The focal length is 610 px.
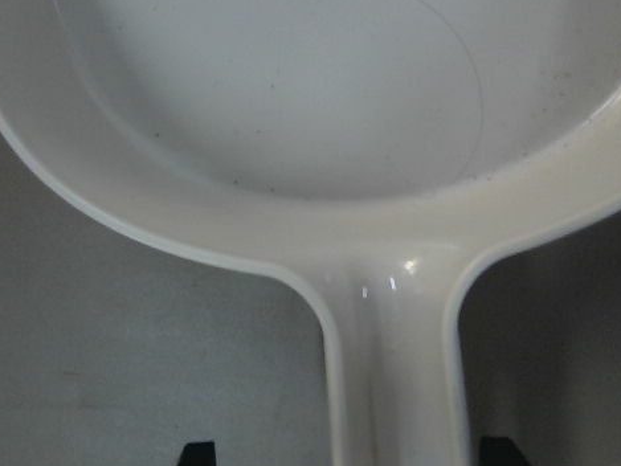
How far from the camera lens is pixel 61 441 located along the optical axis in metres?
0.217

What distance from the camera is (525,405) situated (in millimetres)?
197

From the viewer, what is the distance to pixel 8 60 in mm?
190

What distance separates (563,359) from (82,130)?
6.74 inches

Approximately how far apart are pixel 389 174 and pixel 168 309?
0.287 feet

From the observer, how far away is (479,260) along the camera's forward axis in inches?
5.13

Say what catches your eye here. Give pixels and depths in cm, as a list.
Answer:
- dustpan handle [389, 367]: 13.5 cm

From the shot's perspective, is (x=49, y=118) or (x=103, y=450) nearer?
(x=49, y=118)

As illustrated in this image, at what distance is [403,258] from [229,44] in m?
0.105

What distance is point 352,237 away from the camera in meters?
0.153

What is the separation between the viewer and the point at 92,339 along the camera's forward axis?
213 millimetres

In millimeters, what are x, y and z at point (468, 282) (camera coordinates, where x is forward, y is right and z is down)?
(129, 33, 11)

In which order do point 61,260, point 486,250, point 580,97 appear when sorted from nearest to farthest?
1. point 486,250
2. point 580,97
3. point 61,260

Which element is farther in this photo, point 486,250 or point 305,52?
point 305,52

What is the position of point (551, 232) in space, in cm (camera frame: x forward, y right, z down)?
(13.0, 5.1, 0.0)

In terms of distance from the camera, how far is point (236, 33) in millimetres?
202

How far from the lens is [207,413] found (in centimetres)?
21.0

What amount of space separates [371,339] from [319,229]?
42 mm
